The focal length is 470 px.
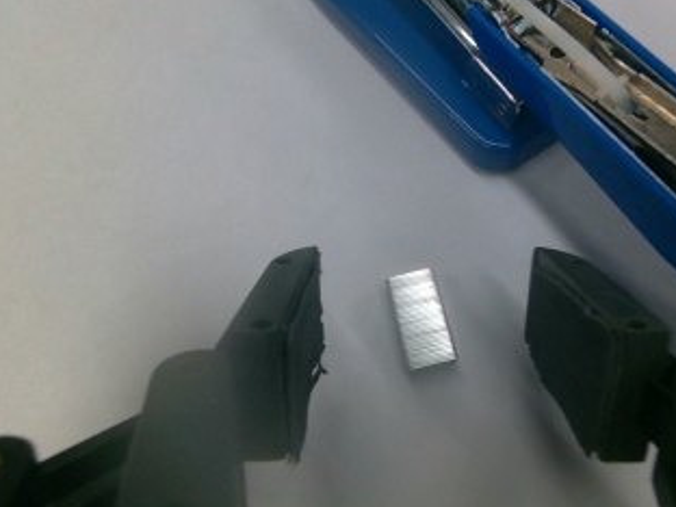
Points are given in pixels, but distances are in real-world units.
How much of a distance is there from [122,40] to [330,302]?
125 millimetres

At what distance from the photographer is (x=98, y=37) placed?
0.176m

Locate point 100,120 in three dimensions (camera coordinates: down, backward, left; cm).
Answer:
(-4.4, -16.3, 7.8)

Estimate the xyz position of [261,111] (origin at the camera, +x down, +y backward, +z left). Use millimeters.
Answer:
(-46, -154, 24)

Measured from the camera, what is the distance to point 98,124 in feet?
0.534

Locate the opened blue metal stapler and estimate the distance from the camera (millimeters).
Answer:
(618, 133), 98 millimeters

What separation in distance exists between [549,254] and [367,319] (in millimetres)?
53

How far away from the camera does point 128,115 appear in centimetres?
16.2

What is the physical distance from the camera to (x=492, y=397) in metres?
0.113

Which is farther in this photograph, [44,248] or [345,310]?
[44,248]

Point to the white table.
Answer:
(87, 133)

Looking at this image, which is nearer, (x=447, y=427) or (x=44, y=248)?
(x=447, y=427)

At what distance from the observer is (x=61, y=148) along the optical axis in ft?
0.531

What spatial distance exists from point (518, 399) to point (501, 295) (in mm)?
26

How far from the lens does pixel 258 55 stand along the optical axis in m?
0.162

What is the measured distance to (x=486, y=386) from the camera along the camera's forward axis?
114 millimetres

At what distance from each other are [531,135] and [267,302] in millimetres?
88

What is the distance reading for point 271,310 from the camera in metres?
0.076

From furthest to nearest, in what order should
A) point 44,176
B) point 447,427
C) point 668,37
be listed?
point 44,176, point 668,37, point 447,427
